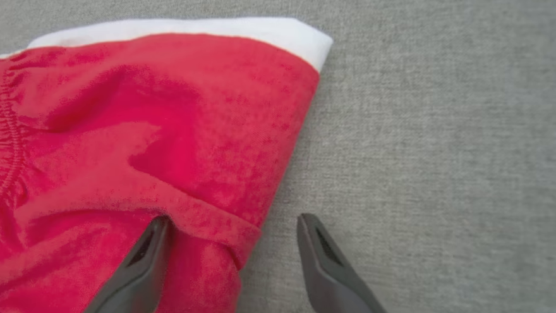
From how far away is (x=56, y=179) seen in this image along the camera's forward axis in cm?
11.2

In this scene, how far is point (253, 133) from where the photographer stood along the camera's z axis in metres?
0.097

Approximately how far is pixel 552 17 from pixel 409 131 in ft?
0.213

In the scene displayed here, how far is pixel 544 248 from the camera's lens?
0.093 metres

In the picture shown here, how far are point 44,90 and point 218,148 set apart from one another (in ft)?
0.259

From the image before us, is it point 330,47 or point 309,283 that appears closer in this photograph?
point 309,283

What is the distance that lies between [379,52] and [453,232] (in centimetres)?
6.9

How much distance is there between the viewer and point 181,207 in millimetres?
93

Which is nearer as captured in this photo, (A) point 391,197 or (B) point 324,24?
(A) point 391,197

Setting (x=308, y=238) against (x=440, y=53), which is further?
(x=440, y=53)

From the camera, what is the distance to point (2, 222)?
11.4 centimetres

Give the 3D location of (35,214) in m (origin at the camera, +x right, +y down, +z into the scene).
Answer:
(-0.093, 0.022, 0.106)

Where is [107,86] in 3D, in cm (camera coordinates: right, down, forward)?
(-6.3, -2.6, 10.8)

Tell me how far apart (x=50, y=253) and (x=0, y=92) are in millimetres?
71

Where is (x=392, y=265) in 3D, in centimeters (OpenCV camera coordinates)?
(3.4, 3.3, 9.8)

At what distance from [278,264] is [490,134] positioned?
0.255 feet

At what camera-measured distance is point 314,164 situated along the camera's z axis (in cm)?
11.4

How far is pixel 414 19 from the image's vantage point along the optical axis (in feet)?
0.423

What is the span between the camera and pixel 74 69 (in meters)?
0.112

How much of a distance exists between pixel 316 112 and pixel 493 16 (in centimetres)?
7.1

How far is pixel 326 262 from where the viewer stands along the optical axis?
84 mm
